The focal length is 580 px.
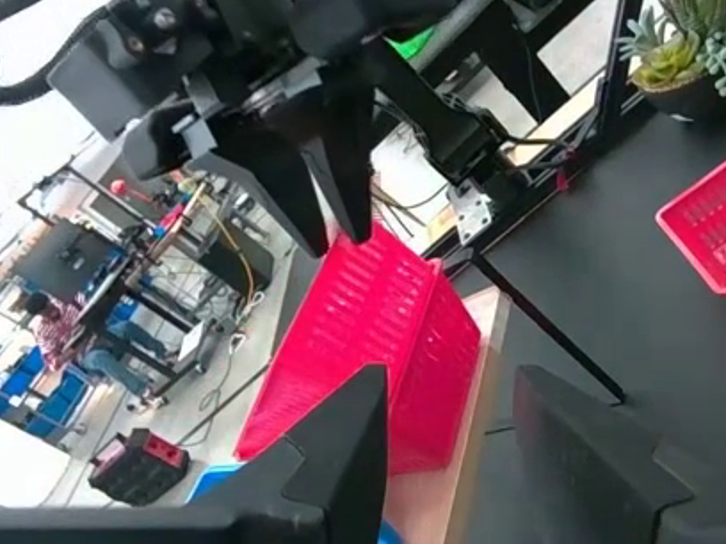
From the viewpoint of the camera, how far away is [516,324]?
0.570 metres

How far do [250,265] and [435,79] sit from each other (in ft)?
11.584

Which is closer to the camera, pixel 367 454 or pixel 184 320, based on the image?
pixel 367 454

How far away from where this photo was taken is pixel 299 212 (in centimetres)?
29.3

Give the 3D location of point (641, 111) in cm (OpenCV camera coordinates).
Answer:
(31.4, -18.2, 63.3)

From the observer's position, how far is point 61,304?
372.9 cm

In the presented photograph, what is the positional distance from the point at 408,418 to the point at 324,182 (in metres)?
0.125

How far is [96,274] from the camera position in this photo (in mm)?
3815

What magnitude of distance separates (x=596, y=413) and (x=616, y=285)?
0.459 metres

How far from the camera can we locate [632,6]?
58.8 centimetres

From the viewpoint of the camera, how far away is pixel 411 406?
29.6 cm

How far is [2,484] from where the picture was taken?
4137 millimetres

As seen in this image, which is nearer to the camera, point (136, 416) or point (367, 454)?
point (367, 454)

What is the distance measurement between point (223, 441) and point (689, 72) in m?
3.146

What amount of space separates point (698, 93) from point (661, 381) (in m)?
0.288

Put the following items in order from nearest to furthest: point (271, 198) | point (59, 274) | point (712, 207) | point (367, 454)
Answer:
point (367, 454) < point (271, 198) < point (712, 207) < point (59, 274)

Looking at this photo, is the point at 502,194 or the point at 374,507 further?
the point at 502,194

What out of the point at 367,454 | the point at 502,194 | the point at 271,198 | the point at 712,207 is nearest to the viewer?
the point at 367,454

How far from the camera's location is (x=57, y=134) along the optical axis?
12.886 feet

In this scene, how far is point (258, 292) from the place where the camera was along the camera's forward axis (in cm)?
444.9

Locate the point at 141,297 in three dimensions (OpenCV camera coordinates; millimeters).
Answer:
(-1524, 180, 4076)

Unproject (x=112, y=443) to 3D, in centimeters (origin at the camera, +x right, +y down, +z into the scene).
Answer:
(-143.8, 99.3, 338.2)

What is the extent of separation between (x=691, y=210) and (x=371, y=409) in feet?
1.382
